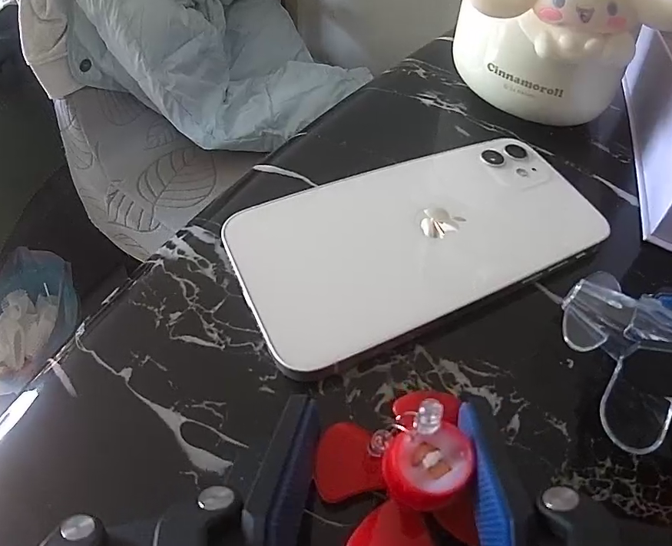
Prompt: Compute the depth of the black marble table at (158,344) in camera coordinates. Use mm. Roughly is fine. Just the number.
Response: 147

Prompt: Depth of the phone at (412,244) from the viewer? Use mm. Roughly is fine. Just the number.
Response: 164

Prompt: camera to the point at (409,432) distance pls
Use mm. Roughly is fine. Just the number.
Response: 99

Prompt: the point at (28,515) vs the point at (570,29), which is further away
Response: point at (570,29)

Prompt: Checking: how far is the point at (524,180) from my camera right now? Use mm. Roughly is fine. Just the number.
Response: 188

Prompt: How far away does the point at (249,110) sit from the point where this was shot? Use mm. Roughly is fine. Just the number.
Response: 623

